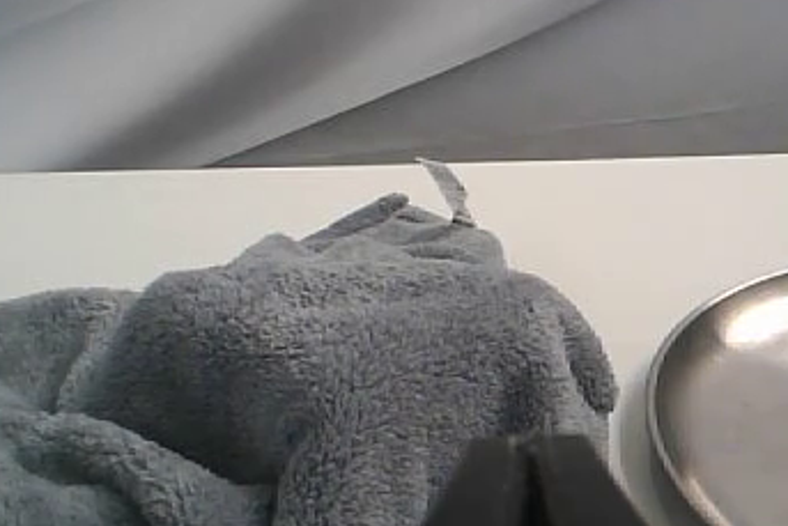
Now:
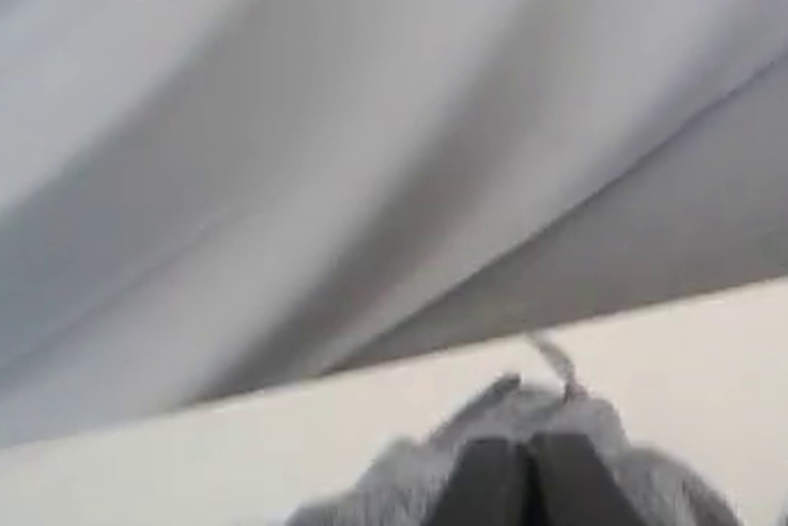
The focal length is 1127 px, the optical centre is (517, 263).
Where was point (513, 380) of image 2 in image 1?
[400, 200]
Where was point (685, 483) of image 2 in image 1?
[562, 318]
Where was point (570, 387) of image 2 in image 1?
[459, 215]
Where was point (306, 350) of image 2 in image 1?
[188, 144]
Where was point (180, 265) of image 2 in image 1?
[65, 28]
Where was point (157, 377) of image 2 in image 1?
[23, 143]
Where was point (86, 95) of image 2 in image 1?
out of view
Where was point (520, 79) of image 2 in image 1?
out of view
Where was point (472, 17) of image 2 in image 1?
out of view
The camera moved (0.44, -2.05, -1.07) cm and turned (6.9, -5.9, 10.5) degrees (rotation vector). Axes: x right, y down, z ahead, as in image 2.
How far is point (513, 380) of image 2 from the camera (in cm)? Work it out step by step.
In image 1: (400, 200)
Lens distortion: small
With the camera's turn undone = (400, 200) rotated by (-6.9, 5.9, -10.5) degrees = (519, 347)
Shift in y = 347 − 380 = -33 px
Pixels from centre = 347 − 263 = 84 px
Depth = (focal length × move down − pixels from centre × move ahead) / shift = (1127 × (-2.05) − 84 × (-1.07)) / (-33) = (-2310.35 − (-89.88)) / (-33) = -2220.47 / (-33) = 67.3 cm
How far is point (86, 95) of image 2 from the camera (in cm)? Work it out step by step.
In image 1: out of view, so can't triangulate
Depth ≈ 110.0 cm
